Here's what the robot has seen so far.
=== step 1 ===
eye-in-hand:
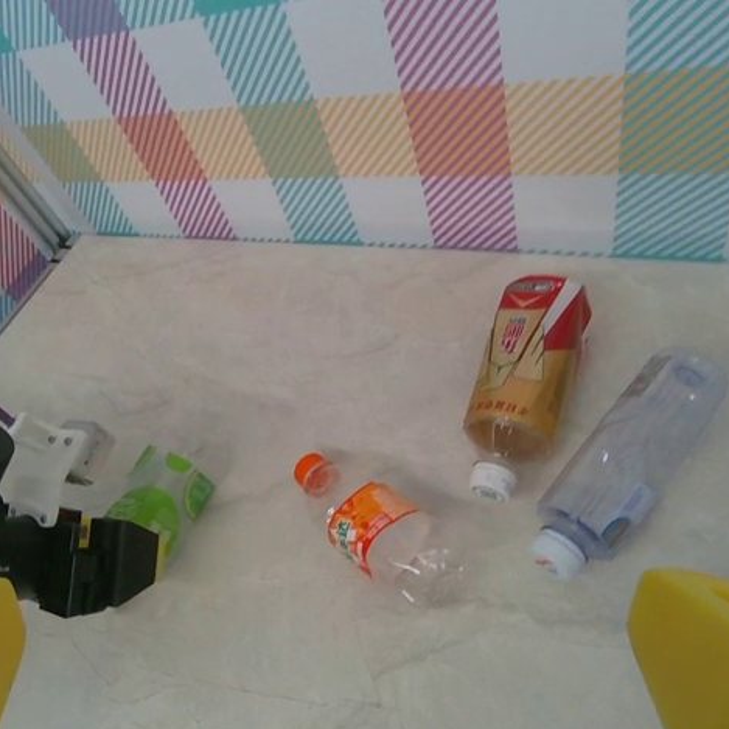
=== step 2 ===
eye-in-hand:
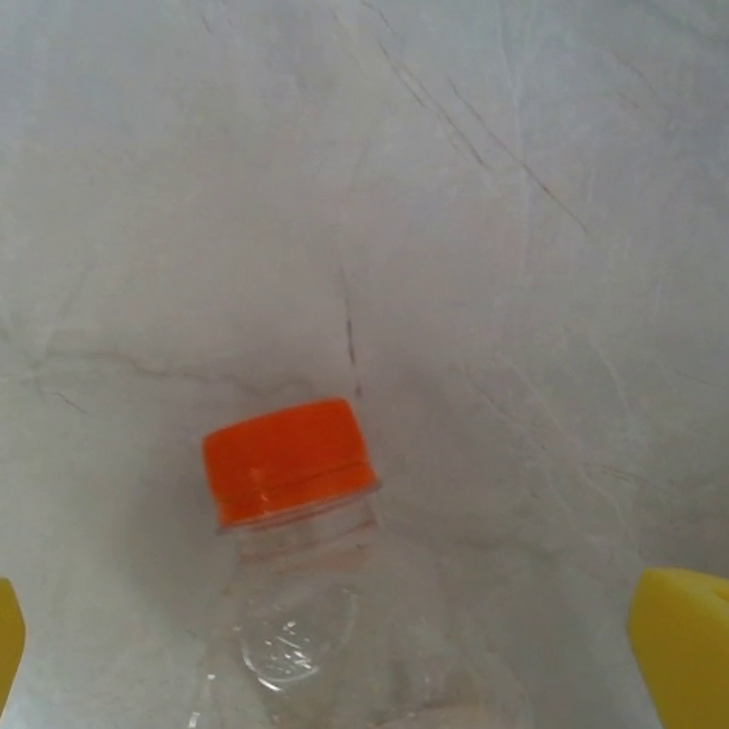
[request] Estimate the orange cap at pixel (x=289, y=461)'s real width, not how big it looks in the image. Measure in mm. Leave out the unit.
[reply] 17
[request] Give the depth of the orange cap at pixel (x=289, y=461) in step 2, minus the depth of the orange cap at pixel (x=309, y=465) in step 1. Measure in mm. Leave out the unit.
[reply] -383
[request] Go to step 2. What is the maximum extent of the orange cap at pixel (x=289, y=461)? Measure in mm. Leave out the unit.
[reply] 29
